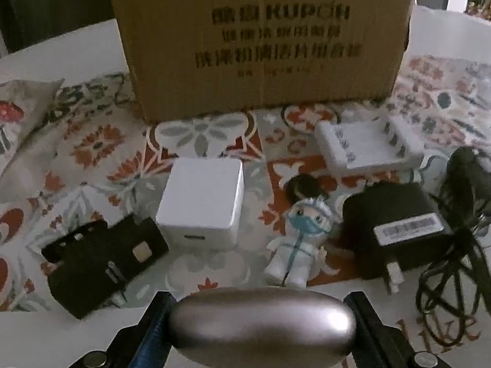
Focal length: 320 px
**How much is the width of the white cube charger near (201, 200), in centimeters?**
4.6 cm

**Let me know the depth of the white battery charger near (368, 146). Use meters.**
0.221 m

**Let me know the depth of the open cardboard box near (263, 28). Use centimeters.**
19.8 cm

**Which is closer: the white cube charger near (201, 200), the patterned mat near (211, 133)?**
the white cube charger

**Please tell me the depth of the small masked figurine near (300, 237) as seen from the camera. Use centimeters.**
16.2 cm

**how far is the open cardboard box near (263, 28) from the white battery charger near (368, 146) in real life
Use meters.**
0.113 m

